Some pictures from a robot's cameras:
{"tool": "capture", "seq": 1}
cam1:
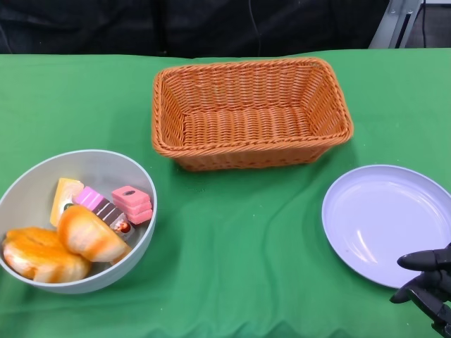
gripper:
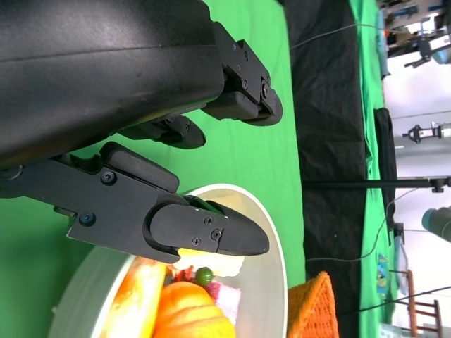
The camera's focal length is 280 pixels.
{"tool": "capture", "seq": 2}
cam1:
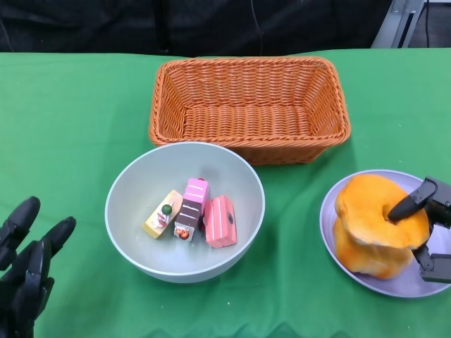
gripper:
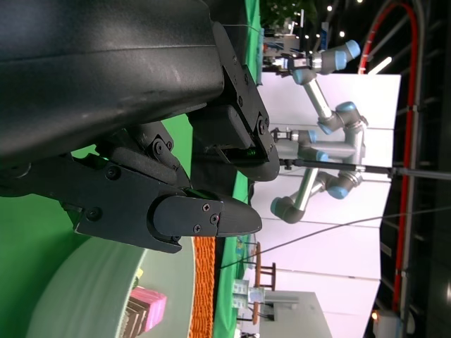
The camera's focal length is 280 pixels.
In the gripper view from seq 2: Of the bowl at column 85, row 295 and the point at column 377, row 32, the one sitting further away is the point at column 377, row 32.
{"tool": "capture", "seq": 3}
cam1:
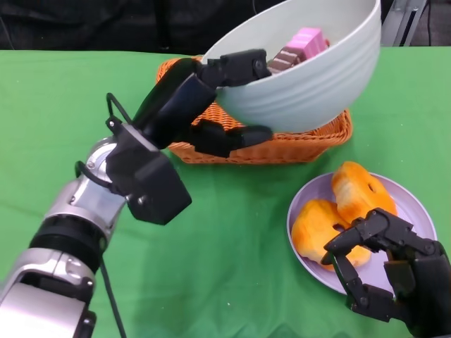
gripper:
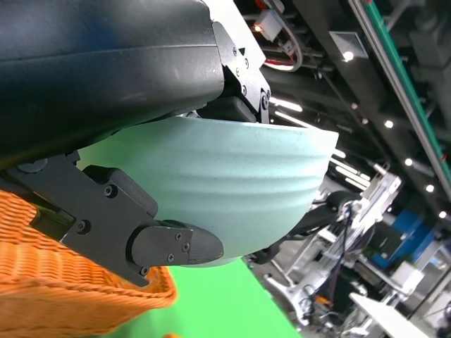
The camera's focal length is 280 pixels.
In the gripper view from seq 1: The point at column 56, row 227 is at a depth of 181 millimeters.
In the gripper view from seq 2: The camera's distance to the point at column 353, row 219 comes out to 2215 millimeters.
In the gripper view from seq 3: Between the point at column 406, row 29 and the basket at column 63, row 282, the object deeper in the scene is the point at column 406, row 29.
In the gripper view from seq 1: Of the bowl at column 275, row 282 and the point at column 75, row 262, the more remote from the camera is the bowl at column 275, row 282.
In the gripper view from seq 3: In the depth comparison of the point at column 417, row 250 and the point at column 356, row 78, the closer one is the point at column 356, row 78.
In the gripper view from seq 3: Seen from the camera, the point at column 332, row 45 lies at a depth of 4528 millimeters.
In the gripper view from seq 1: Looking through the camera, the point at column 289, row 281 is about 492 millimeters away.
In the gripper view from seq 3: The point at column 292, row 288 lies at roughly 2657 millimeters from the camera.
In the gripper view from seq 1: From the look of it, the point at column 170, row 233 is 109 millimeters from the camera.
